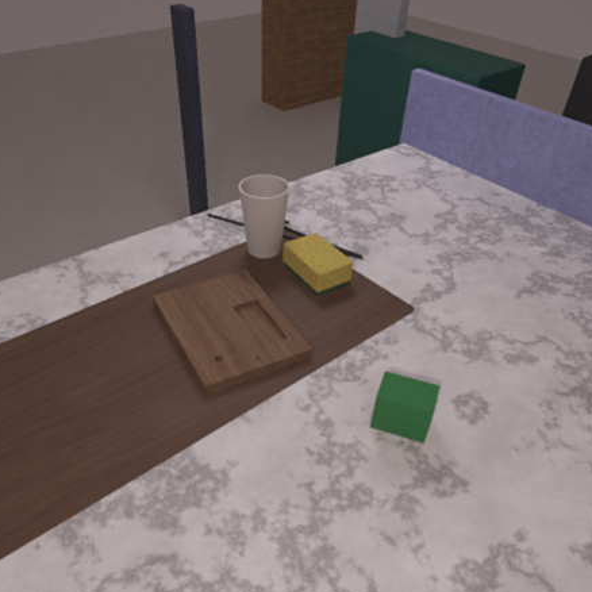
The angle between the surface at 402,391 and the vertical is 90 degrees.
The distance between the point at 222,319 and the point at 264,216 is 17.5cm.
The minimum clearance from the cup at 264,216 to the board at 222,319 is 5.2cm.
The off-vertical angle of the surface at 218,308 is 90 degrees.
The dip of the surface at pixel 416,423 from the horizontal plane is 90 degrees.
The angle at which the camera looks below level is 37 degrees.
